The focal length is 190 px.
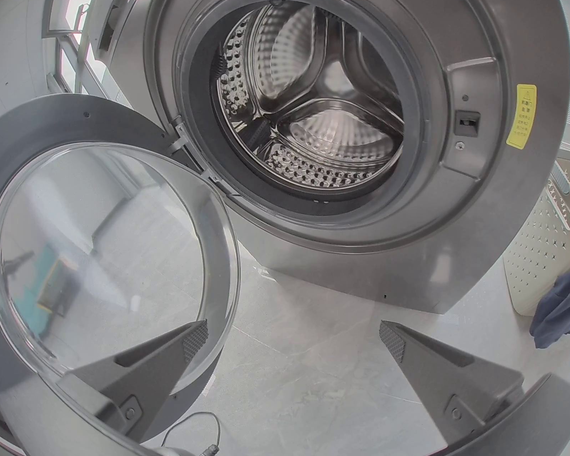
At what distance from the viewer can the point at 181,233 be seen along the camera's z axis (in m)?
1.117

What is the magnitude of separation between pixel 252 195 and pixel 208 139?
126 millimetres

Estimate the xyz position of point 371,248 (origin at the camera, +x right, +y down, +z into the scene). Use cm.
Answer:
(14.1, 3.3, 28.6)

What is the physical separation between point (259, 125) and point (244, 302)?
0.568m

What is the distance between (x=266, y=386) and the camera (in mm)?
411

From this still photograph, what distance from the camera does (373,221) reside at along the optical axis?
0.239 m

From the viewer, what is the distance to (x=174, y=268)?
2.990ft

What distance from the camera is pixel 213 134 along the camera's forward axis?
0.288 metres

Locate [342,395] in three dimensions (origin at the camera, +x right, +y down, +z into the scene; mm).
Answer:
(134, 399, 336)

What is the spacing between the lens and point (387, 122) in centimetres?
36.3

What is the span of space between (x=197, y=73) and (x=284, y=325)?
60.1 cm

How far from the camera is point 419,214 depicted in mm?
193

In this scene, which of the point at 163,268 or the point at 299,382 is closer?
the point at 299,382

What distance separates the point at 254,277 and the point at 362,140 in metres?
0.569

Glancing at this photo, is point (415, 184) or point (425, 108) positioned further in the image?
point (415, 184)

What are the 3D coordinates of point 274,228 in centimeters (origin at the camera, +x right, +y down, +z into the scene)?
(-2.2, 0.1, 39.4)

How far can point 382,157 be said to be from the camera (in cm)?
42.2

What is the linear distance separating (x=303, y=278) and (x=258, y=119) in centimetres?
49.5

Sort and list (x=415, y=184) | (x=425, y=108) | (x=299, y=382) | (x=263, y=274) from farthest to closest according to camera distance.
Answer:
(x=263, y=274)
(x=299, y=382)
(x=415, y=184)
(x=425, y=108)

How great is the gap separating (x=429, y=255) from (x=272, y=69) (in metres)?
0.544

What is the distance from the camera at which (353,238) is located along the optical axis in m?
0.296

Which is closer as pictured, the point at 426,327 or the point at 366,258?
the point at 366,258

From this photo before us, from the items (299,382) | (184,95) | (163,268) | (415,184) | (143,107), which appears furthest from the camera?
(163,268)
